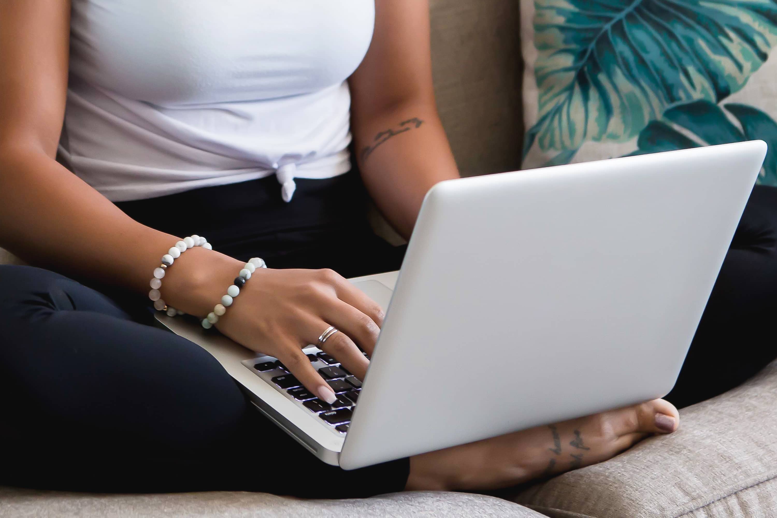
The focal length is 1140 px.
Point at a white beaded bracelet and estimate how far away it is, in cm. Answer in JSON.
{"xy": [169, 262], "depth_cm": 96.8}
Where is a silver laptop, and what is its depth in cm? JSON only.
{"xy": [521, 303], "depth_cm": 78.0}
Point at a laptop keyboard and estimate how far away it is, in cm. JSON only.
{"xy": [310, 399], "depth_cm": 85.5}
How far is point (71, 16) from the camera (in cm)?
109.6
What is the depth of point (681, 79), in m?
1.264
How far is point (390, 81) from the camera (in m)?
1.317
